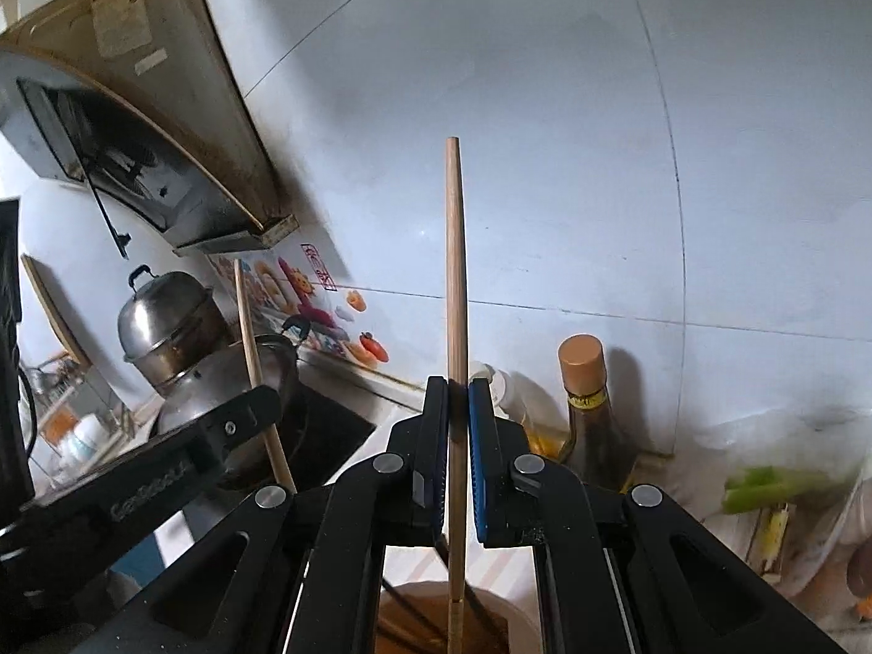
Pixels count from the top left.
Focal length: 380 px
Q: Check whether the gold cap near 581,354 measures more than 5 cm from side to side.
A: nope
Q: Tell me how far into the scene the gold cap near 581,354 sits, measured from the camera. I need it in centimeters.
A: 25.3 cm
